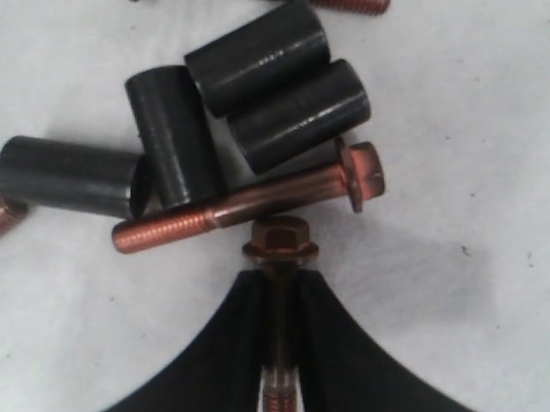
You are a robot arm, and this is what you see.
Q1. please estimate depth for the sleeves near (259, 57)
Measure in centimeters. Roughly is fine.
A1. 10 centimeters.

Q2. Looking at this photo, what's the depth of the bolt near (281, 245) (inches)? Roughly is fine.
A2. 4 inches.

